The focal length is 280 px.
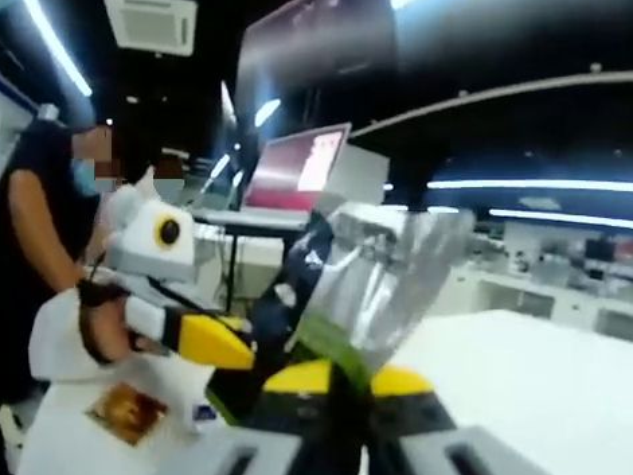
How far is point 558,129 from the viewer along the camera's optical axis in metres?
2.232

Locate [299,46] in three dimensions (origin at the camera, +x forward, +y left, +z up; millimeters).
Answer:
(643, 64, 521)

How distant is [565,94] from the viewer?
1.675 m

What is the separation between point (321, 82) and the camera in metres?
0.608

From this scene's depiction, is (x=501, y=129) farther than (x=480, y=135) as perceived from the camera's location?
No

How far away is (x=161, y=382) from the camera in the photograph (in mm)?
228

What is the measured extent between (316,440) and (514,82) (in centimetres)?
311.8

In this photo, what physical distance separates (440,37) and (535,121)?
1631 millimetres

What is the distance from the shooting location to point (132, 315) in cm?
15.7

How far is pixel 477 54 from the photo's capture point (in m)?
1.845

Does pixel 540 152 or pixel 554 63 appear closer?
pixel 554 63

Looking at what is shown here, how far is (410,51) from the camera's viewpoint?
219.8cm

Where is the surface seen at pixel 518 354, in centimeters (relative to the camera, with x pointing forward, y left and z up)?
(40.9, -38.5, -23.1)

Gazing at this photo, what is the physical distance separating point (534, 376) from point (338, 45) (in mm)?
785

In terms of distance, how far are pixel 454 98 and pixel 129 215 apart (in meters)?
3.345

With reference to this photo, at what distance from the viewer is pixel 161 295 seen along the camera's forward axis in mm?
181

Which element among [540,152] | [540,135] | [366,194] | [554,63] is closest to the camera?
[554,63]
